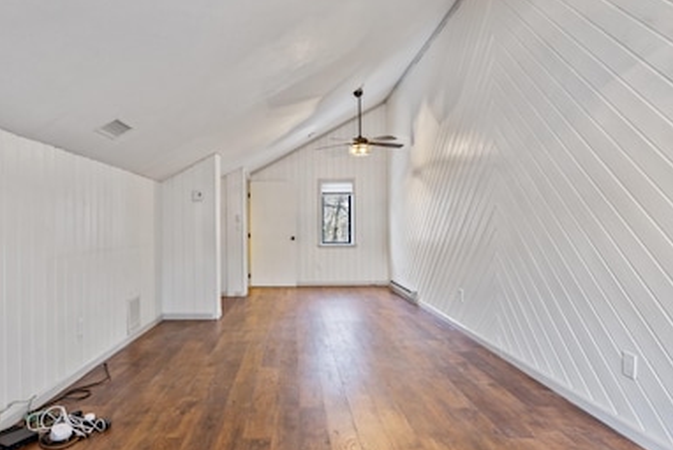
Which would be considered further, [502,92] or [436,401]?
[502,92]

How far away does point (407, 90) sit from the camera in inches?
279

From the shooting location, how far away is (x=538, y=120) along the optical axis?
3377mm

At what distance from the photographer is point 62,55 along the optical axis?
1.89m

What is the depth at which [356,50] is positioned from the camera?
408 cm

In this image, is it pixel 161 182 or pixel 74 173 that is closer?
pixel 74 173

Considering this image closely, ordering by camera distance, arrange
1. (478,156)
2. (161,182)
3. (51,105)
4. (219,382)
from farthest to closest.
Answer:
1. (161,182)
2. (478,156)
3. (219,382)
4. (51,105)

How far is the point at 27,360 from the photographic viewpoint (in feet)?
8.33

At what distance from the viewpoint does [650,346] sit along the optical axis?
2496 millimetres

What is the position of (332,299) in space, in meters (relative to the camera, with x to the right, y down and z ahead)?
(-0.12, 1.17, 7.17)

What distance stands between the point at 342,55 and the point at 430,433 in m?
3.00

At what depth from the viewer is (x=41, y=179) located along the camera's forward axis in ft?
8.91

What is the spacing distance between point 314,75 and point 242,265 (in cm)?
410

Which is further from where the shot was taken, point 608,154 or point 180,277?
point 180,277

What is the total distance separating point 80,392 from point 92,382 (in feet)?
0.79

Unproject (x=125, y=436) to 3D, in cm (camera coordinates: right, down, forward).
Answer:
(-119, 119, 239)

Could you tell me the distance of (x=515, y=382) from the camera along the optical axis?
352cm

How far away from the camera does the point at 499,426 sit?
2770 mm

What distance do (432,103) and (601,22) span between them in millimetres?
3171

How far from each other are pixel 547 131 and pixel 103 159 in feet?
11.1

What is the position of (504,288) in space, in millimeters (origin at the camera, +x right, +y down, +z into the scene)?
(1361, 531, 3976)

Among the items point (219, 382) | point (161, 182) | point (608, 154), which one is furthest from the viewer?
point (161, 182)

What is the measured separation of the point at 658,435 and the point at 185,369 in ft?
9.97
